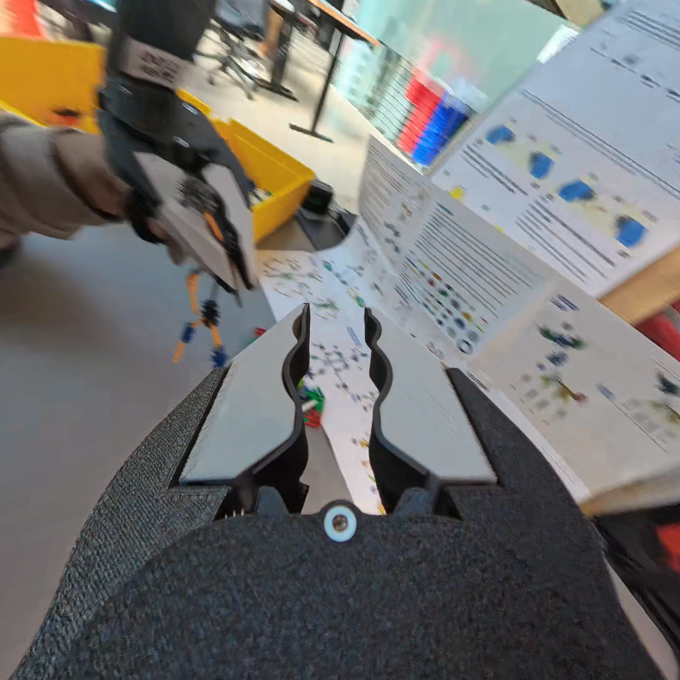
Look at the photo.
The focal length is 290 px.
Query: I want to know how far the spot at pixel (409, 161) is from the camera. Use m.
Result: Around 4.629 m
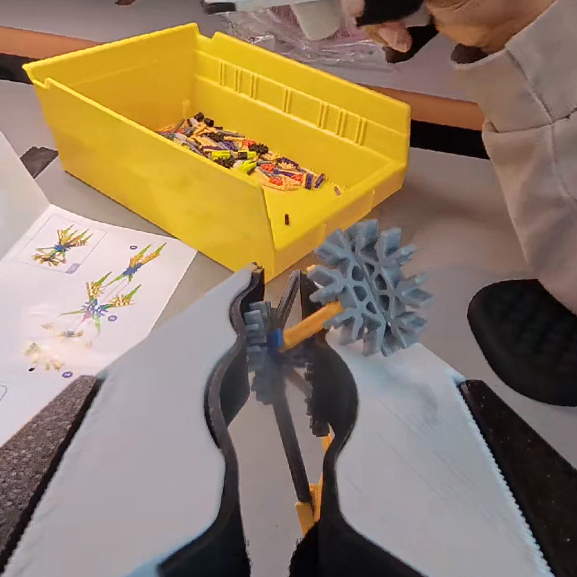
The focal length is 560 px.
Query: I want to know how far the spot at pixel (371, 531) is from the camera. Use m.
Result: Around 0.068 m
